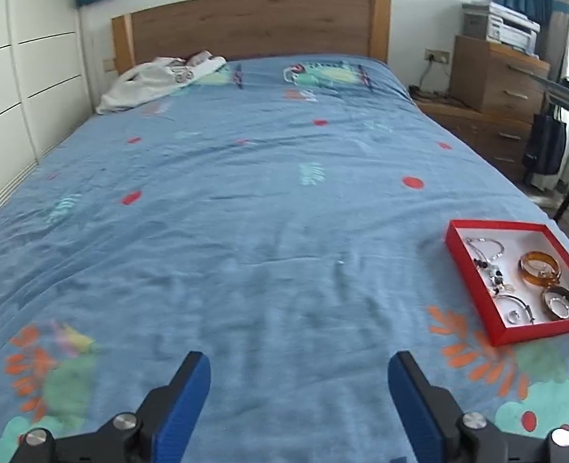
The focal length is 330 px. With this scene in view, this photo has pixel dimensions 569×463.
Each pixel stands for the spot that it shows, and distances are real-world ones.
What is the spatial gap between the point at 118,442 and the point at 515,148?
218.4 centimetres

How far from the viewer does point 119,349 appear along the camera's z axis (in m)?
0.326

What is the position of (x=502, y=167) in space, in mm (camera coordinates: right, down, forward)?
(1330, -437, 1673)

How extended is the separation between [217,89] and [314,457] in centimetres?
136.6

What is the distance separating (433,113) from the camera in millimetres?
1528

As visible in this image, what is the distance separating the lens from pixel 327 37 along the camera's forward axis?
159.1cm

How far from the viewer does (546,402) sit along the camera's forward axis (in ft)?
0.762

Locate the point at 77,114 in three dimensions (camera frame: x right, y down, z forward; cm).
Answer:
(-124.9, -74.3, 160.9)

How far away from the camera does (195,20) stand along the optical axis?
1507mm

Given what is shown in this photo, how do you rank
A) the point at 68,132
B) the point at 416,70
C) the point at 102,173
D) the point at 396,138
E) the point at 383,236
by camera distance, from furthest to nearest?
the point at 416,70
the point at 68,132
the point at 396,138
the point at 102,173
the point at 383,236

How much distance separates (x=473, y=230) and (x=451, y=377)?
264 millimetres

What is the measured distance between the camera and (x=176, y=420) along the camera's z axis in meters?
0.072

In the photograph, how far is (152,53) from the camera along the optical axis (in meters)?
1.589

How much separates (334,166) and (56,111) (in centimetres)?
161.2

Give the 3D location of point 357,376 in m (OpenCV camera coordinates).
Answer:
(0.072, 0.141, 0.293)

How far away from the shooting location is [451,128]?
1.571m

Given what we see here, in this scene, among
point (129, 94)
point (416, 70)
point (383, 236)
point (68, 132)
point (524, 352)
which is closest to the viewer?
point (524, 352)

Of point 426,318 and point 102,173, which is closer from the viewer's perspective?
point 426,318

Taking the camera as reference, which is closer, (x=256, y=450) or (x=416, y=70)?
(x=256, y=450)

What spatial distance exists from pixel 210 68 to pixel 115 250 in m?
1.206

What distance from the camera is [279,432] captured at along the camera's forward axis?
10.02 inches

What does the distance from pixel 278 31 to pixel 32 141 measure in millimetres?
1381
